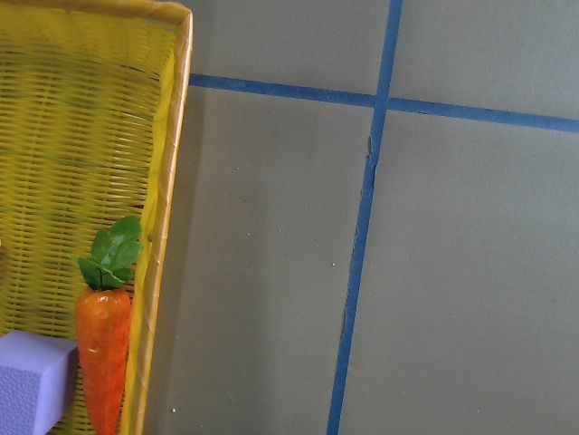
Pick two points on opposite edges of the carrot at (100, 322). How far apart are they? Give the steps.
Real size ≈ 16.0 cm
Endpoints: (88, 415), (113, 225)
Size in pixels = √((113 − 88)² + (415 − 225)²) = 192 px
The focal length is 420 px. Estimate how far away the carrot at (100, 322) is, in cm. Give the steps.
Depth = focal length × real size / size in pixels = 420 × 16.0 / 192 = 35.0 cm
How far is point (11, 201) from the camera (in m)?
0.356
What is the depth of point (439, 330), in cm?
35.8
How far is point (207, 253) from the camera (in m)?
0.362
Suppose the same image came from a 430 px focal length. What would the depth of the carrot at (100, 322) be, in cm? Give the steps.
Depth = focal length × real size / size in pixels = 430 × 16.0 / 192 = 35.8 cm
